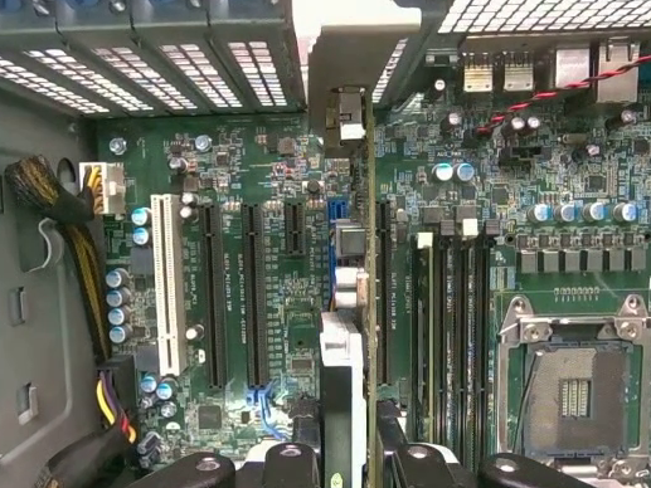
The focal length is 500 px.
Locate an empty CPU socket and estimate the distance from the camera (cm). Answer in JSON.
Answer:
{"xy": [571, 390], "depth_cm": 24.5}

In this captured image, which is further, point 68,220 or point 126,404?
point 126,404

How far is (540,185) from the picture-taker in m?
0.242

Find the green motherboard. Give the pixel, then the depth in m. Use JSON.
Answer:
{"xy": [239, 181], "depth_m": 0.242}

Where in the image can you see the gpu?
(343,360)

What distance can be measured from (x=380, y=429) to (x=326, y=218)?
0.131m

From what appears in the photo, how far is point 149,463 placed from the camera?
0.243 meters

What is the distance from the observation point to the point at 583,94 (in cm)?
22.0

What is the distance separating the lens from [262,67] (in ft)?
0.558

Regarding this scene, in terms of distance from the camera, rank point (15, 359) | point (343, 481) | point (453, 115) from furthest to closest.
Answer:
point (453, 115) > point (15, 359) > point (343, 481)

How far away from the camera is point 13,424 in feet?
0.589

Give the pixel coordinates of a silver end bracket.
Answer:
(348, 14)

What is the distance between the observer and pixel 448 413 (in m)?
0.245

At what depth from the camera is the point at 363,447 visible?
0.127m

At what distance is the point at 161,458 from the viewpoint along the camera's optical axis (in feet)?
0.815

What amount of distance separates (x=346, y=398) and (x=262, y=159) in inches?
5.66

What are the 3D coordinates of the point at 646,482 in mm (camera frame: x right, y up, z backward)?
(162, -120, -246)

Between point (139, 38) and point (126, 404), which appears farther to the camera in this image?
point (126, 404)

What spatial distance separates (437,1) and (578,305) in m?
0.174

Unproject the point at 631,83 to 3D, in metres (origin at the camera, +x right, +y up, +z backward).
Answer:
(0.127, 0.067, -0.210)

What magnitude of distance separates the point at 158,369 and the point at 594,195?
22.9cm
